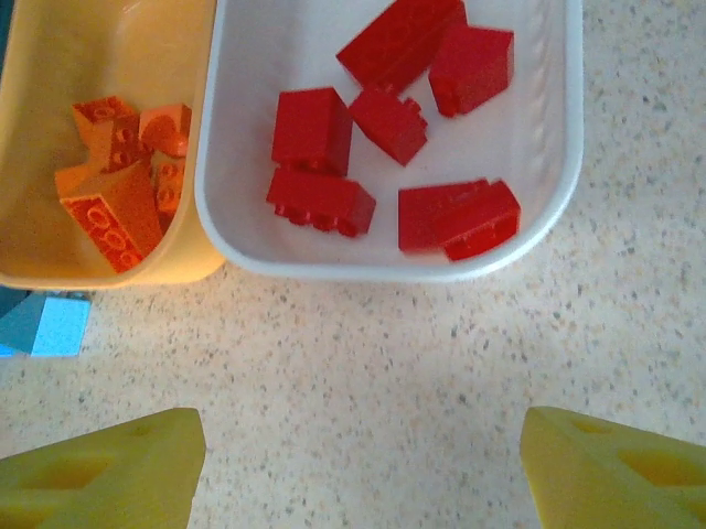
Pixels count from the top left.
Q: The yellow-orange plastic tray @ x=44, y=44, relative to the gripper: left side or right side?
A: Left
Q: What distance lies between the white rounded plastic tray @ x=248, y=66 and the tips of the gripper?
A: Around 20.6 centimetres
Q: What's the camera depth reading for the yellow-orange plastic tray @ x=44, y=44?
A: Around 29.0 centimetres
